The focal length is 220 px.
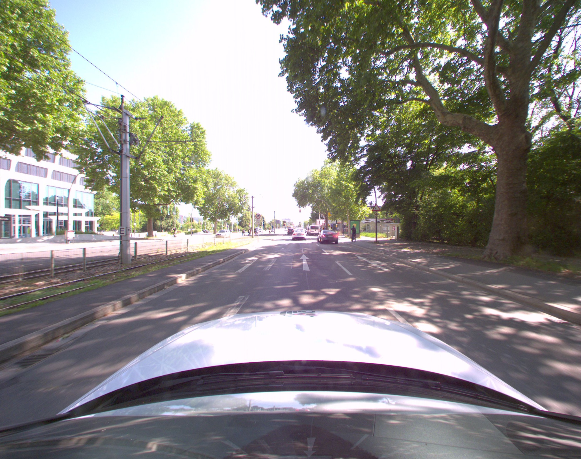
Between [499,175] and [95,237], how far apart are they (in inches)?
1585

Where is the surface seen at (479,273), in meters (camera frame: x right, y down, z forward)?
(5.47, 1.33, 6.44)

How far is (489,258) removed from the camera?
789 centimetres

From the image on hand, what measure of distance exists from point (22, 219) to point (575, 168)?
2867 inches

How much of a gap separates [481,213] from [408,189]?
5402 millimetres

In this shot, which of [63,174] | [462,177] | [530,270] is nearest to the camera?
[530,270]

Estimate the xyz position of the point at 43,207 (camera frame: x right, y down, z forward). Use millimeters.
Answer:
(-43413, -3594, 37551)

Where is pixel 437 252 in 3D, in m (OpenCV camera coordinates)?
(7.34, 1.26, 11.17)

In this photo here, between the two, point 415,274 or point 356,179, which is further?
point 356,179

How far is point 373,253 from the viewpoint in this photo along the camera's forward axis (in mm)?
13526

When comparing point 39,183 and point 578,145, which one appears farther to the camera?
point 39,183

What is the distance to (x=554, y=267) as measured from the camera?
19.8 feet

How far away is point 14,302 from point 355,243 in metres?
19.4

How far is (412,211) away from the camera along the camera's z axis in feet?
65.6

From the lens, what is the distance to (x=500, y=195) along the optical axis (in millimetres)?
7839

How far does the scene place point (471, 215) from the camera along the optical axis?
13.2 m

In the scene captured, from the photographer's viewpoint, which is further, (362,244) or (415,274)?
(362,244)

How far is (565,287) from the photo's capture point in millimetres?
4845

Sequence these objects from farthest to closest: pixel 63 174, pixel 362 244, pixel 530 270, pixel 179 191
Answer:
pixel 63 174
pixel 179 191
pixel 362 244
pixel 530 270

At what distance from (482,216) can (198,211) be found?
56.9m

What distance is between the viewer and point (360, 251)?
14192 mm

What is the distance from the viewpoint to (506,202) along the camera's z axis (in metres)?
7.63

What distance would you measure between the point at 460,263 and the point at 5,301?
13100 millimetres
